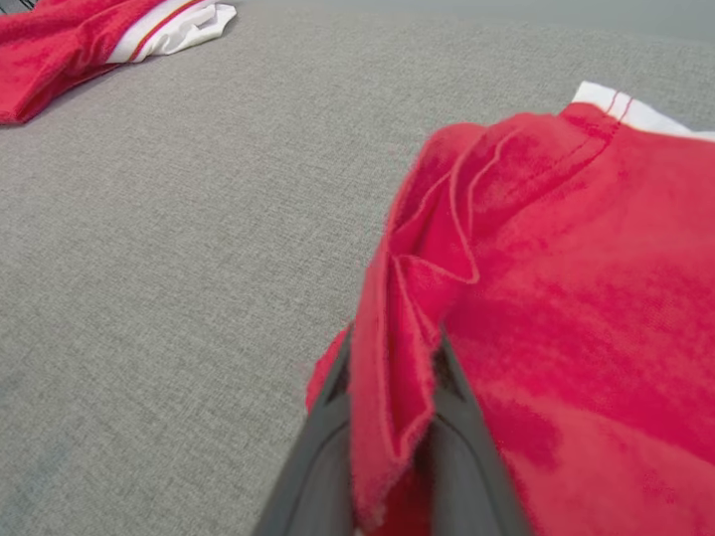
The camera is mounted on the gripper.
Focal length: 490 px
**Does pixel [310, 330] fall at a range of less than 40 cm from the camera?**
Yes.

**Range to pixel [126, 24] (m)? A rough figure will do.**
0.35 m.

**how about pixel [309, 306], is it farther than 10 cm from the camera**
Yes.

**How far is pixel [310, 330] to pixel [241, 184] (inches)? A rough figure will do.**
4 in.

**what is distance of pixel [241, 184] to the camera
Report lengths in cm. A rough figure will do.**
25 cm.

